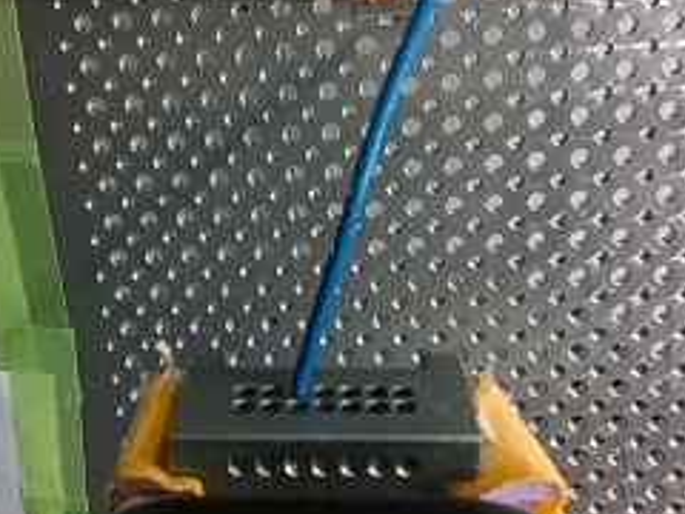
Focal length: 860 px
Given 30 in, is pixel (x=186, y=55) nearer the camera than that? Yes
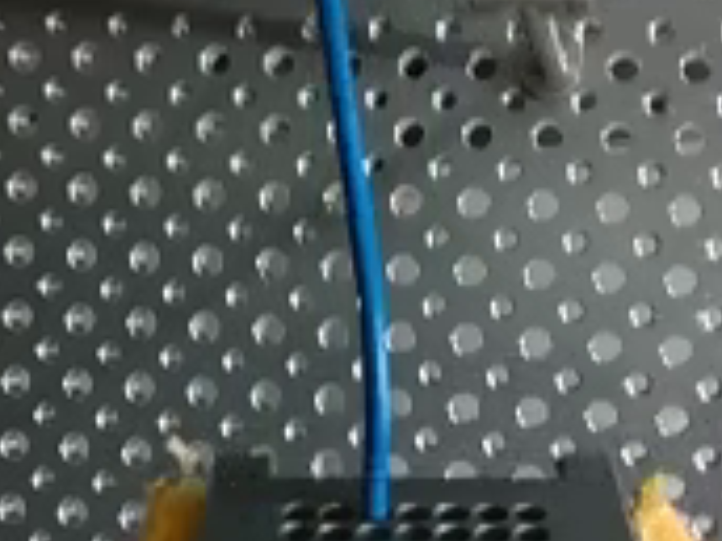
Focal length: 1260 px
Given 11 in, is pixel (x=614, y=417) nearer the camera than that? No
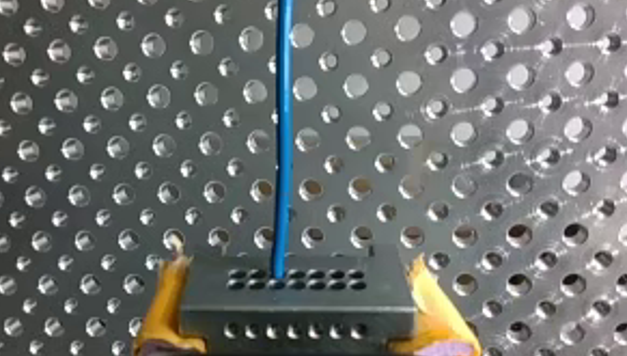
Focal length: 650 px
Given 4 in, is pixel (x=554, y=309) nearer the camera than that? No
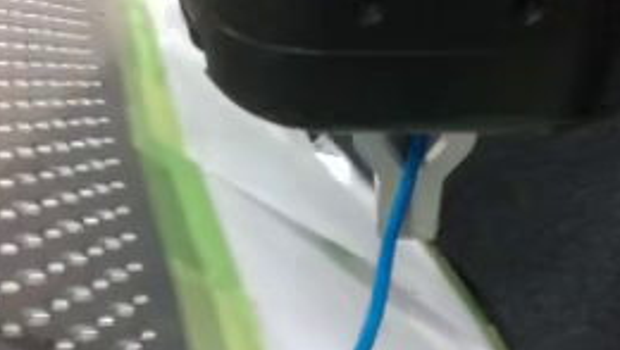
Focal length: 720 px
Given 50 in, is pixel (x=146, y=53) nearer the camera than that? Yes
